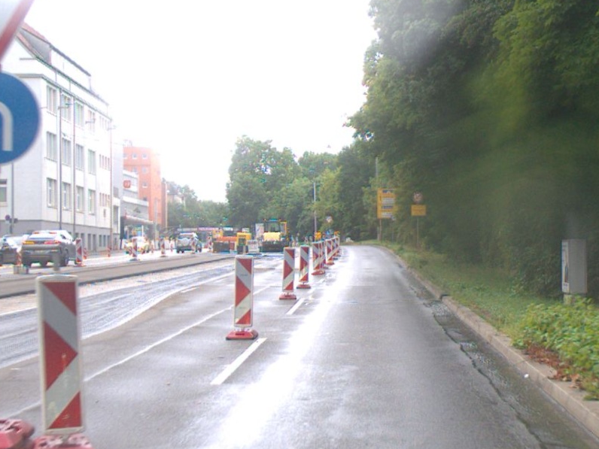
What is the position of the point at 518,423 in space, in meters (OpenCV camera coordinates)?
(1.83, 1.59, 10.05)

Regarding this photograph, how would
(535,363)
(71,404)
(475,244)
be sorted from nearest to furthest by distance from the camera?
1. (71,404)
2. (535,363)
3. (475,244)

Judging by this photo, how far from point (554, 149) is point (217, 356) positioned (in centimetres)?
910

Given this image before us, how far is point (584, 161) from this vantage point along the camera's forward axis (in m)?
21.6

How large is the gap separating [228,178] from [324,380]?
696 centimetres

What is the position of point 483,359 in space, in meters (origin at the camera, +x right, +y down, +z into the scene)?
(2.33, 1.64, 15.27)

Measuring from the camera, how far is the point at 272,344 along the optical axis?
57.7 ft

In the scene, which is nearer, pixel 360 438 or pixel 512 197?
pixel 360 438

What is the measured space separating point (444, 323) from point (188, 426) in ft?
38.9

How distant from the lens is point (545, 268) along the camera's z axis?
27478 mm

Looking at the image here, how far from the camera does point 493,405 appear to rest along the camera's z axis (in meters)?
11.2

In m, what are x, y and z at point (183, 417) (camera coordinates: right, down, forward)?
(-1.00, 1.60, 10.68)

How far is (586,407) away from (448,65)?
21832 millimetres

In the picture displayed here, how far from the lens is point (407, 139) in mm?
53289

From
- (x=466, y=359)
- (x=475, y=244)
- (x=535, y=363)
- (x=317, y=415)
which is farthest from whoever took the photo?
(x=475, y=244)

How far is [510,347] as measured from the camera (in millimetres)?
15969

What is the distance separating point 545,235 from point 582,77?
6945 millimetres

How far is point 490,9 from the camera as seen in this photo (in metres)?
27.3

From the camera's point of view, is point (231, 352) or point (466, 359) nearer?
point (466, 359)

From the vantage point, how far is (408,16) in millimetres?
32041

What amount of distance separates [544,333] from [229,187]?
6.71m

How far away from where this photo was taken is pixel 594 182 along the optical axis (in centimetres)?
2165

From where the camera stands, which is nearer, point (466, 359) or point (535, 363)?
point (535, 363)
